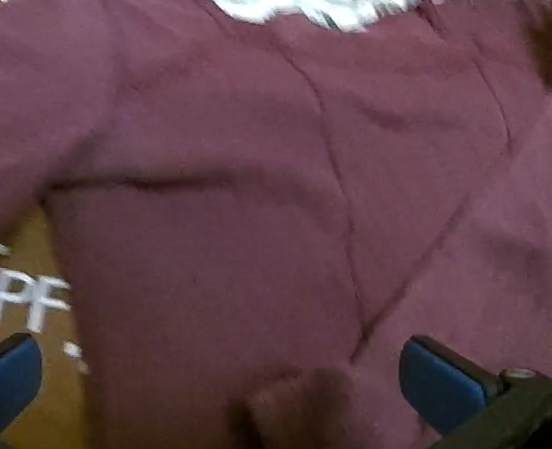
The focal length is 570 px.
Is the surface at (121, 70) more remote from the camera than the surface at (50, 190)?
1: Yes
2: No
1
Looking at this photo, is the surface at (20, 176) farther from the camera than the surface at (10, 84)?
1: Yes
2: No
2
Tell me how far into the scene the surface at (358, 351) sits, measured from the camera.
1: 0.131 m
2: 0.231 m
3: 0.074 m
2
